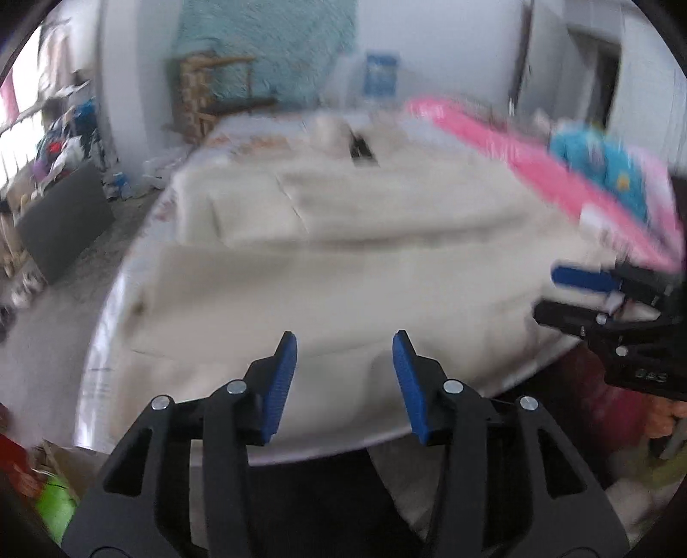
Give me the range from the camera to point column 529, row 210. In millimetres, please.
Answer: around 277mm
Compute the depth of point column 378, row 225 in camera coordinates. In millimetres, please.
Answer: around 222mm
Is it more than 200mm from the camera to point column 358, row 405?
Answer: no
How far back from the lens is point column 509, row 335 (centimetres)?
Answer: around 15.5cm
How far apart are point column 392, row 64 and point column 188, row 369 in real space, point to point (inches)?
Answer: around 81.2in
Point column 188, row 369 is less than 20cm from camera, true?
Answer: yes
